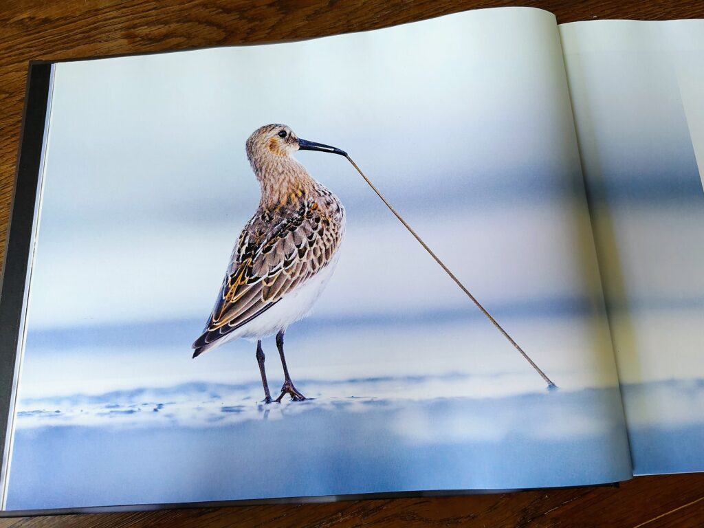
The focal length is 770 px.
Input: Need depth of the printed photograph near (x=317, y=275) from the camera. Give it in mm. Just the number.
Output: 382
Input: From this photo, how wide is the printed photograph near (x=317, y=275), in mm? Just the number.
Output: 280
